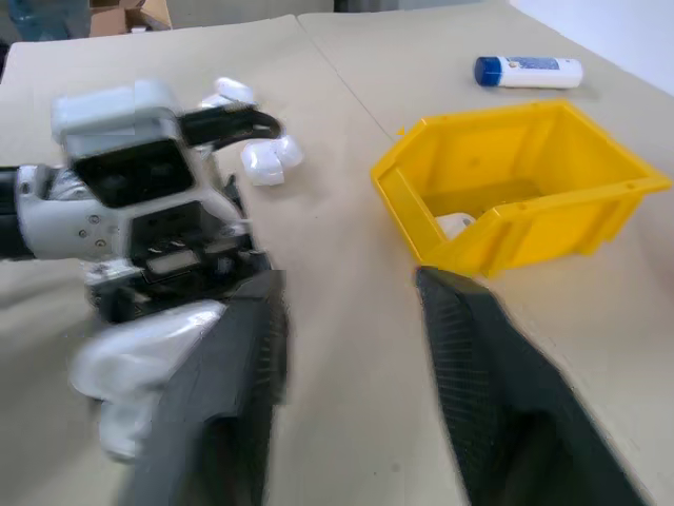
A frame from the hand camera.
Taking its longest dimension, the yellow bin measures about 0.187 meters.
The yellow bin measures 0.124 meters across.
